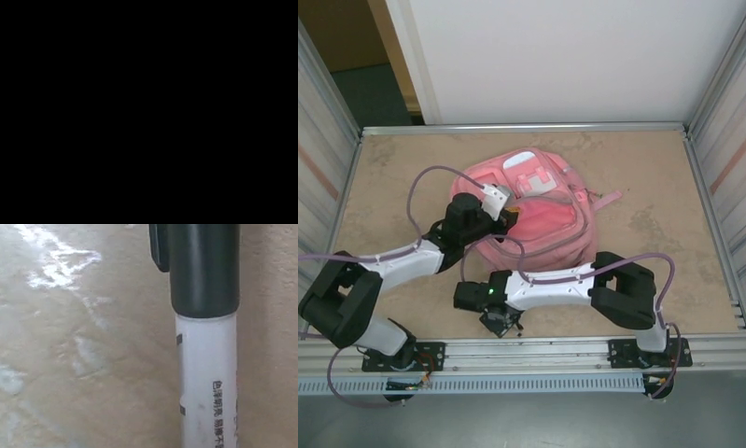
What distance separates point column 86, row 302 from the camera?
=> 8.8 cm
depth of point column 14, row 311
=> 9.1 cm
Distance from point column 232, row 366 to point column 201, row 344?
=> 0.7 cm
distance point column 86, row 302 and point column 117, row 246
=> 1.2 cm
